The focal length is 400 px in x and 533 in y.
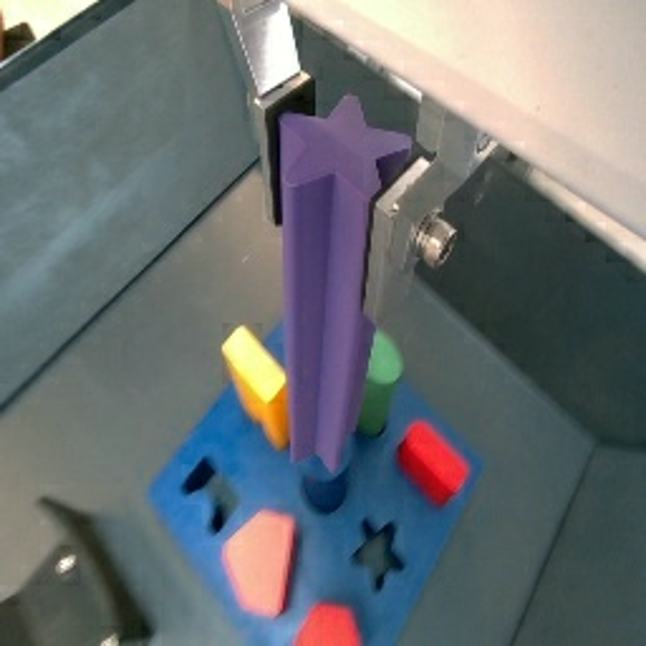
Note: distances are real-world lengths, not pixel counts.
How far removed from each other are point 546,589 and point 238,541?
0.290 m

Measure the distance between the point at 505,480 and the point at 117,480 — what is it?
1.365 ft

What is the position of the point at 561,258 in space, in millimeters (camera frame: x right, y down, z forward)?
(231, -45, 367)

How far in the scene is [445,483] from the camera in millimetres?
319

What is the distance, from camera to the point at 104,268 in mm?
492

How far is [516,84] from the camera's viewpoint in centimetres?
6.5

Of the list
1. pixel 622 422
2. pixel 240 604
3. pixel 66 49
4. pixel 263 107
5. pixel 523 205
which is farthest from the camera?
pixel 66 49

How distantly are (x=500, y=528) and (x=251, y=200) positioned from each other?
0.433m

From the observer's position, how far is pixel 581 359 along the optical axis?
1.300ft

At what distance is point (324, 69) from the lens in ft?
1.543

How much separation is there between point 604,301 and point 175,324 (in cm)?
45.8

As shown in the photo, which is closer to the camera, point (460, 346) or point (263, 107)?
point (263, 107)

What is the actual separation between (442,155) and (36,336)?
20.11 inches

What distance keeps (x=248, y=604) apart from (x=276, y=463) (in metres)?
0.105

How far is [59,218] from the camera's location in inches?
18.29

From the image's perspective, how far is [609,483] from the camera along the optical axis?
15.27 inches

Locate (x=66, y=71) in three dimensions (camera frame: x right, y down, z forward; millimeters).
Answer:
(-294, -222, 460)

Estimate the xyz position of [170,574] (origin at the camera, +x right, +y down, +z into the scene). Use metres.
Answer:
(-0.145, 0.188, 0.388)

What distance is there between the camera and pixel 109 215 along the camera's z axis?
0.491 m

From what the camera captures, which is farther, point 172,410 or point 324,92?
point 324,92

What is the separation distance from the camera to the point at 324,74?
47.4 centimetres

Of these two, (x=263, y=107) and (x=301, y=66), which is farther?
(x=301, y=66)

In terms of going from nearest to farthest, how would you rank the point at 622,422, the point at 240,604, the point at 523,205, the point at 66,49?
1. the point at 240,604
2. the point at 523,205
3. the point at 622,422
4. the point at 66,49
